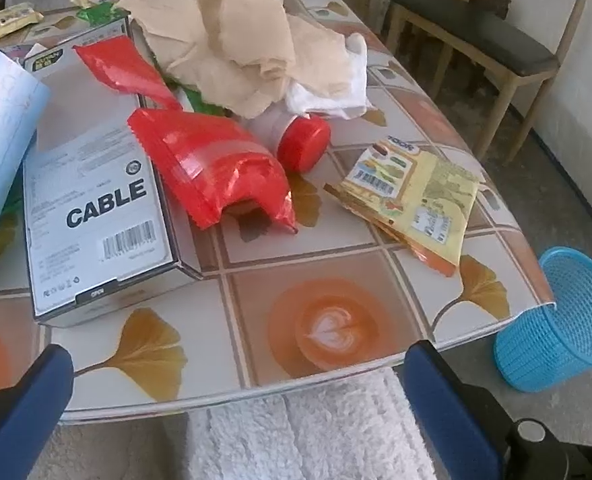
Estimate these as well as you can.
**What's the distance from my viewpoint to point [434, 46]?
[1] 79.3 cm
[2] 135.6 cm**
[2] 135.6 cm

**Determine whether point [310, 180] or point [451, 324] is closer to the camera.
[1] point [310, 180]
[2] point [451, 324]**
[2] point [451, 324]

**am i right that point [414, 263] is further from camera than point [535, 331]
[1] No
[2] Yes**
[1] No

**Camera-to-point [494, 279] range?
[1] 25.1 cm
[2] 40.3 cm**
[1] 25.1 cm

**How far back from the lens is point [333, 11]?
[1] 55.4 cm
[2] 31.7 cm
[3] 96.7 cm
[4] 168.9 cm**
[1] 55.4 cm

